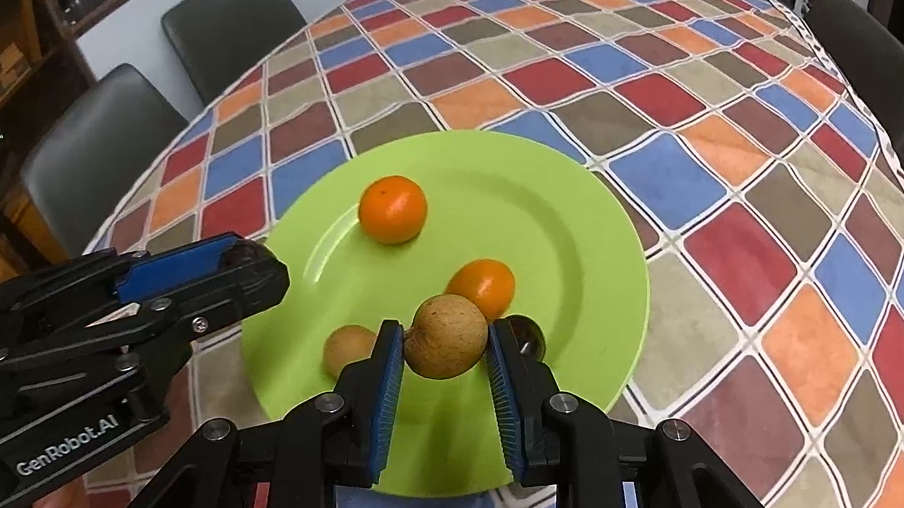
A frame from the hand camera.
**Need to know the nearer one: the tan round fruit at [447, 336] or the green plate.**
the tan round fruit

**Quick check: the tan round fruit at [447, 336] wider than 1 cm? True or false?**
true

